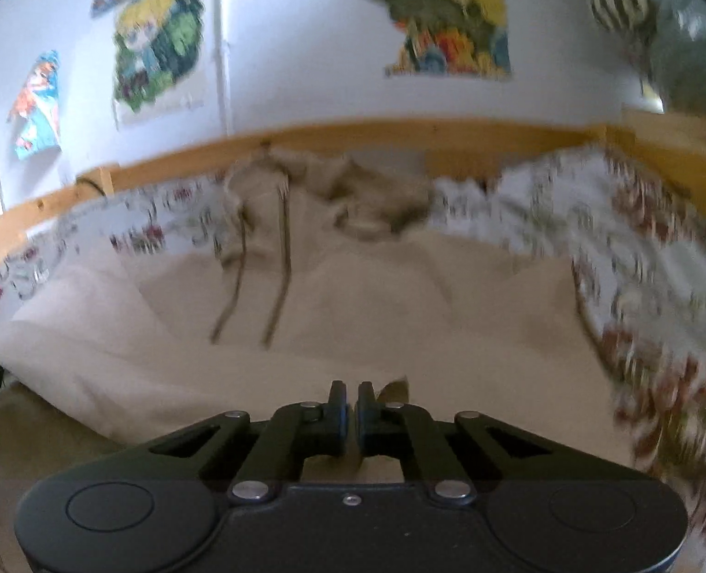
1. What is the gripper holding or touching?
It seems to be pinching or touching the edge of the beige fabric.
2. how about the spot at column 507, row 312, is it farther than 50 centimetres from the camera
nope
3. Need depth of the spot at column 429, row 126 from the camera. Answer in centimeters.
51.4 centimetres
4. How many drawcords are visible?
Two drawcords.
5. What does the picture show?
A black gripper in front of a beige hoodie spread out on a floral bedsheet, with a wooden rail and colourful pictures on the wall behind.
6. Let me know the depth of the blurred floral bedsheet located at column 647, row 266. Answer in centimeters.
25.7 centimetres
